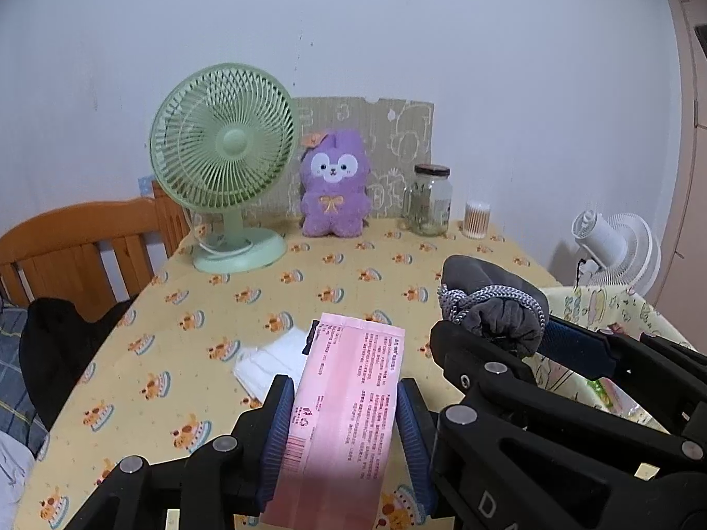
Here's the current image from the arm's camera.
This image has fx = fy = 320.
What's the spatial distance between the pink packet at column 346, row 417 and the purple toy at column 336, row 183? Answer in cm.
Answer: Approx. 53.1 centimeters
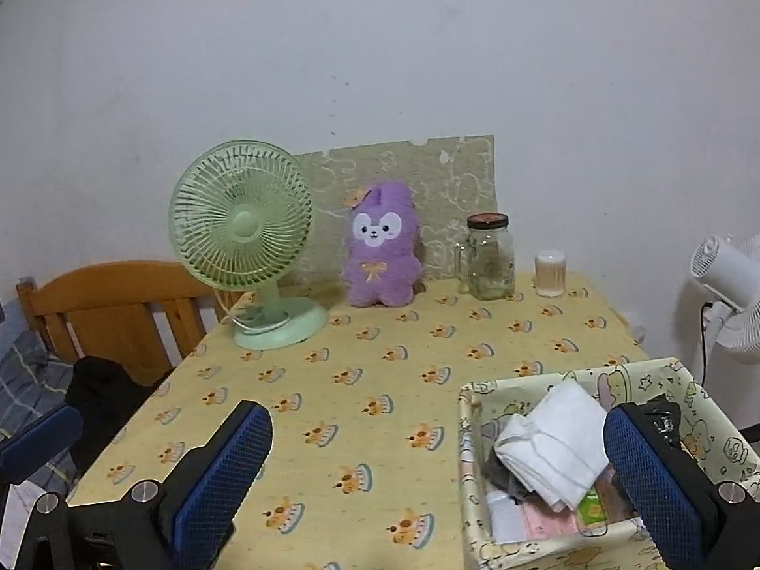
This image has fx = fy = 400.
What's the spatial distance between the white fan at column 755, row 295 and the fabric box at column 543, row 567? Answer in cm.
Answer: Approx. 71.9 centimeters
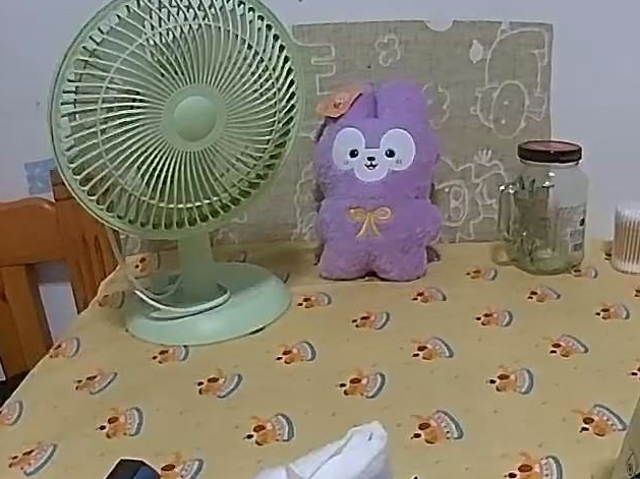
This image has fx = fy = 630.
What's the spatial distance between the cotton-swab pot at column 634, row 235 and the purple plush at column 374, row 197? Answer in cm.
Answer: Approx. 29.4 centimeters
